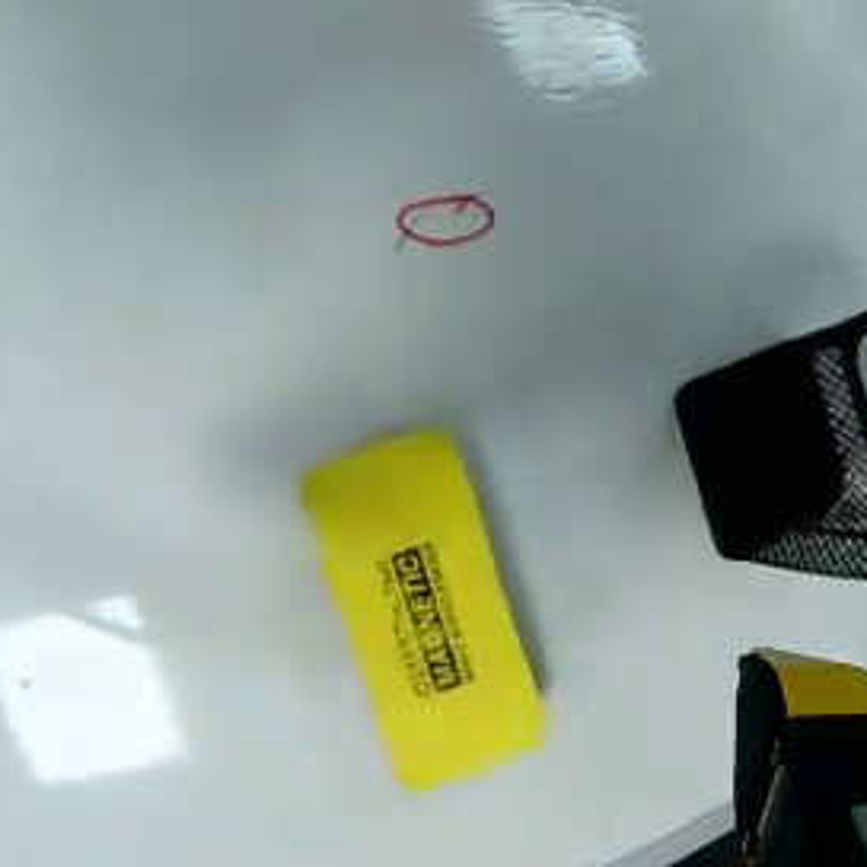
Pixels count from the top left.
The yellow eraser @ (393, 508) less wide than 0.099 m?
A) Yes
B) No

A)

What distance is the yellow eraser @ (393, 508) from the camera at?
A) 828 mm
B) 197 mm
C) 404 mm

B)

